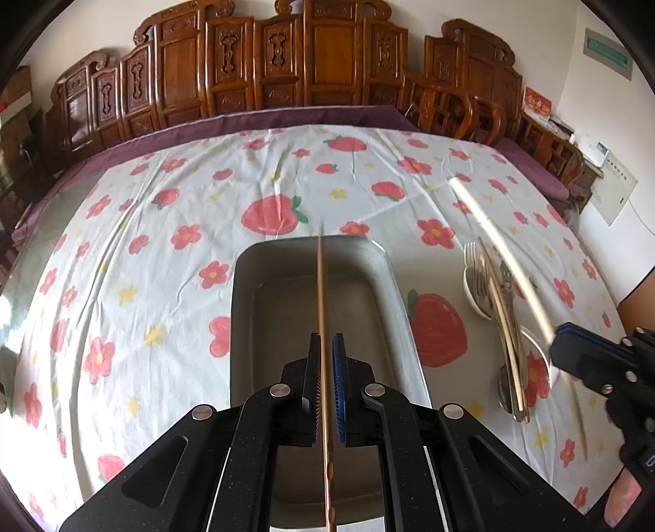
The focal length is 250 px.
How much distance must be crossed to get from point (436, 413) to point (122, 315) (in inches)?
11.60

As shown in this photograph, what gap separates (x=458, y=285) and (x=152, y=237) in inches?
15.14

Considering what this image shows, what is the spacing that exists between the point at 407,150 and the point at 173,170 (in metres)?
0.459

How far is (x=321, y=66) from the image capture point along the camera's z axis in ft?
2.656

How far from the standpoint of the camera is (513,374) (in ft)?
0.571

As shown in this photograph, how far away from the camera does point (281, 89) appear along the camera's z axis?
86.3cm

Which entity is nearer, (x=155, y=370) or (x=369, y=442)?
(x=369, y=442)

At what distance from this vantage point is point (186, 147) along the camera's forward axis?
0.436m

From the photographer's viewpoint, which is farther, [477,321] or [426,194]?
[426,194]

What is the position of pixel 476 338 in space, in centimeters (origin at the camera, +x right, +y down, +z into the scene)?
(15.0, 6.0, 21.6)

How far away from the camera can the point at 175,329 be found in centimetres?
20.6

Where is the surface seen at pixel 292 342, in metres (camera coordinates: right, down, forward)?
(-0.029, 0.054, 0.207)

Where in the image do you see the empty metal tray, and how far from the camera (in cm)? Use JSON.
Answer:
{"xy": [250, 311], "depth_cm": 21.2}

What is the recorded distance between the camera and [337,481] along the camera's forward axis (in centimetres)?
14.3

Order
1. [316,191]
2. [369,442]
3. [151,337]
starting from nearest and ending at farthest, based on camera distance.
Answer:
[369,442] < [151,337] < [316,191]

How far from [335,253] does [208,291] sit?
131mm

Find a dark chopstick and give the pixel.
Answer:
(322, 295)

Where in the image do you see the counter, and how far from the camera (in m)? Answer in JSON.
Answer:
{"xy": [135, 262], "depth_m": 0.250}

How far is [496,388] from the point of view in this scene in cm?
18.4

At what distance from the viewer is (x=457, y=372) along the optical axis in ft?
0.643
